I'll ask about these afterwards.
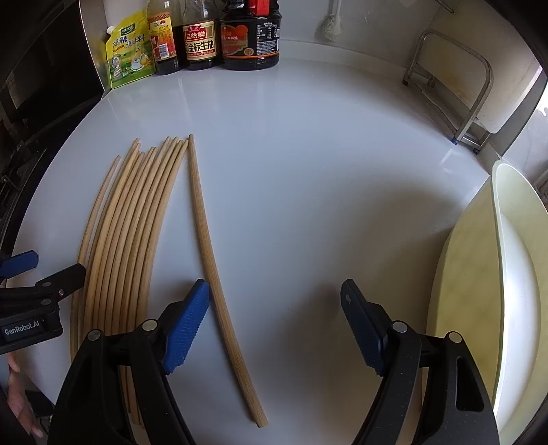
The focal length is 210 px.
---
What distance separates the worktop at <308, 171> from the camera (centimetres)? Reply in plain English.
Around 16.7 cm.
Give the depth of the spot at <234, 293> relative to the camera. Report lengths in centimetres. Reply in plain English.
About 12.2 cm.
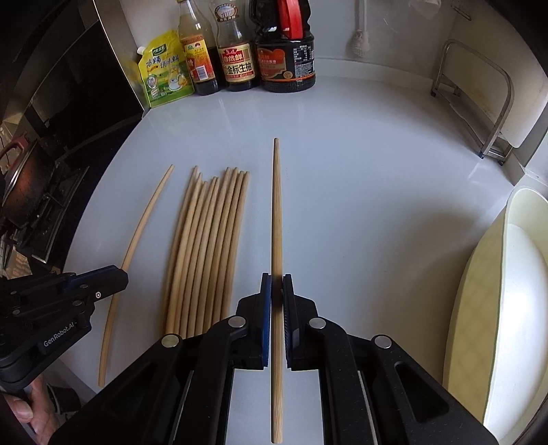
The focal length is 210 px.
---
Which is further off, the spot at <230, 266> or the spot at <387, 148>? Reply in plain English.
The spot at <387, 148> lies farther out.
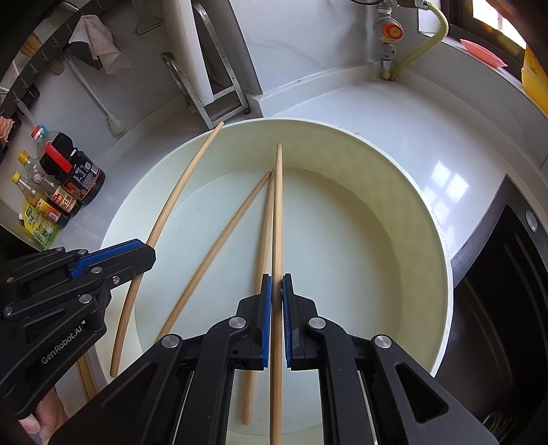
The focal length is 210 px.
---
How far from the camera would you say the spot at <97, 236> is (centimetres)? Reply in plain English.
About 30.2 cm from the camera.
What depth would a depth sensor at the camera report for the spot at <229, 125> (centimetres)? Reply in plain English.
18.4 cm.
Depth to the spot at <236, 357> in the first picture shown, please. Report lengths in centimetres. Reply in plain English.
It's 10.3 cm away.
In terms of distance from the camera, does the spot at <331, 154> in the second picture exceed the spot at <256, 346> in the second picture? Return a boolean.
True
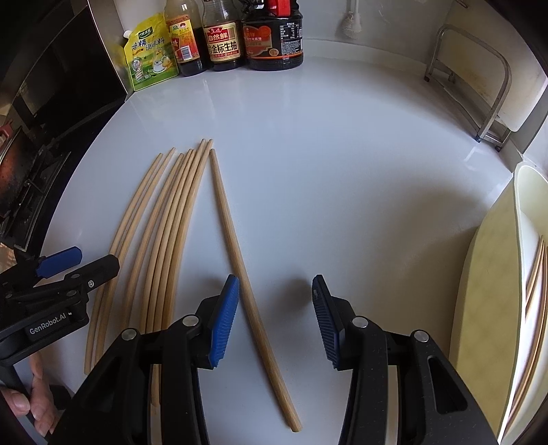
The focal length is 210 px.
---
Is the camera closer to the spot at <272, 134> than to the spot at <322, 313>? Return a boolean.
False
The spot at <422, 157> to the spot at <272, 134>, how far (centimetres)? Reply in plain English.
Roughly 16.3 cm in a straight line.
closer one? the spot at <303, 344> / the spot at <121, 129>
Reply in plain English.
The spot at <303, 344> is nearer the lens.
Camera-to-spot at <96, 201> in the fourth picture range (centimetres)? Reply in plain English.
18.2 cm or so.
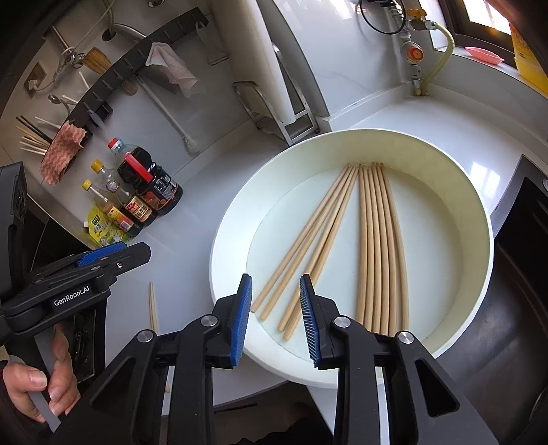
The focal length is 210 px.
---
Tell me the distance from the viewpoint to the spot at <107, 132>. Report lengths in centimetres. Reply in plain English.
About 39.9 cm from the camera.
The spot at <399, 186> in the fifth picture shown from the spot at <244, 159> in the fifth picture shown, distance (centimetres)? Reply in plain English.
roughly 38.0 cm
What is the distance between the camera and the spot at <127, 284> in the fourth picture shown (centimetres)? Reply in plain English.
It's about 13.8 cm away.
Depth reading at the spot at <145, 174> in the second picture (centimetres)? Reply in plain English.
Close to 25.4 cm.
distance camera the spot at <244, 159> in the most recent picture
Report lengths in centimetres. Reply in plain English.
Roughly 50.1 cm from the viewpoint.
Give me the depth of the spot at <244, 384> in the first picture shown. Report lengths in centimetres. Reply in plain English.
Roughly 9.6 cm from the viewpoint.
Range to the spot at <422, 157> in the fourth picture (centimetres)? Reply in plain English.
The camera is 17.5 cm from the spot at <422, 157> in the fourth picture.
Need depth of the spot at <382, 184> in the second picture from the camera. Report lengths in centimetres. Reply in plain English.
Its depth is about 19.9 cm.
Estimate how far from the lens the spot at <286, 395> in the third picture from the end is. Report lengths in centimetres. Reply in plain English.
Roughly 12.4 cm.
